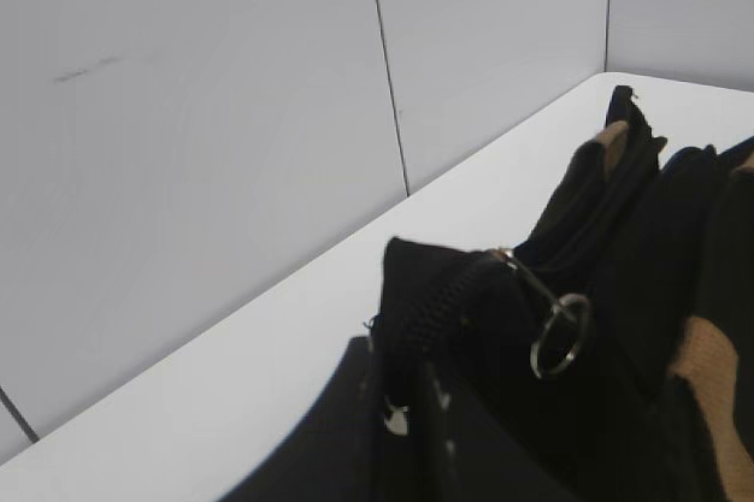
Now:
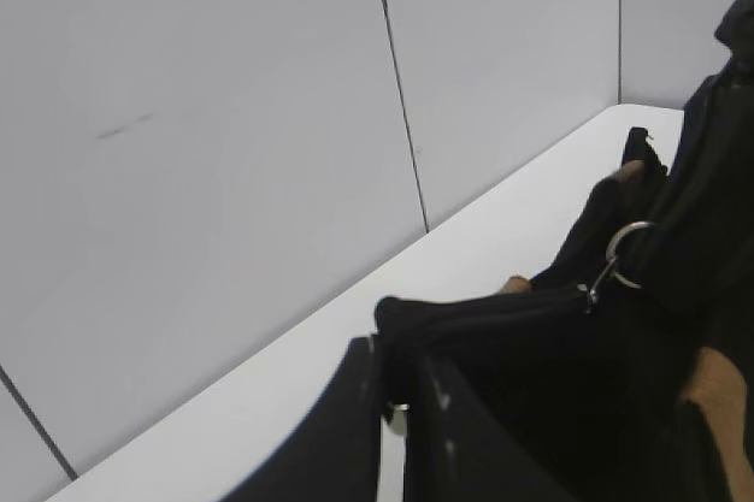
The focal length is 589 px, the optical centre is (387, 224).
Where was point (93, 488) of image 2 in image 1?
[56, 450]
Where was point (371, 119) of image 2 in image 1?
[354, 75]
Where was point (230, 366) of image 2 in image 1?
[202, 328]
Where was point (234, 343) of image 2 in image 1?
[206, 304]
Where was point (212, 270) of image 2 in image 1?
[184, 227]
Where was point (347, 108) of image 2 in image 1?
[329, 62]
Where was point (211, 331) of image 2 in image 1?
[182, 291]
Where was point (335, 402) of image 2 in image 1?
on the gripper
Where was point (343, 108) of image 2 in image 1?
[325, 61]
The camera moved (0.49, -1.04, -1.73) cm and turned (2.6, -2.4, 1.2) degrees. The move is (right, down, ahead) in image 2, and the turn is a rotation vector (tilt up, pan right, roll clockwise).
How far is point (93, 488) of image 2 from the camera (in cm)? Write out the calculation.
In image 1: (56, 450)
Lens distortion: small
Corrected for the turn = (56, 450) rotated by (-2.6, 2.4, -1.2) degrees = (87, 482)
Parallax in x = 87 − 93 = -6 px, too small to triangulate
Depth by eye ≈ 43.1 cm
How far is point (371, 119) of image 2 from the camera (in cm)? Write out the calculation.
In image 1: (354, 75)
Lens distortion: small
Corrected for the turn = (354, 75) rotated by (-2.6, 2.4, -1.2) degrees = (376, 104)
Parallax in y = 104 − 119 = -15 px
Pixels from centre = 104 − 224 = -120 px
Depth = (focal length × move down − pixels from centre × move ahead) ÷ parallax = (589 × (-1.04) − (-120) × (-1.73)) ÷ (-15) = (-612.56 − 207.6) ÷ (-15) = -820.16 ÷ (-15) = 54.7 cm
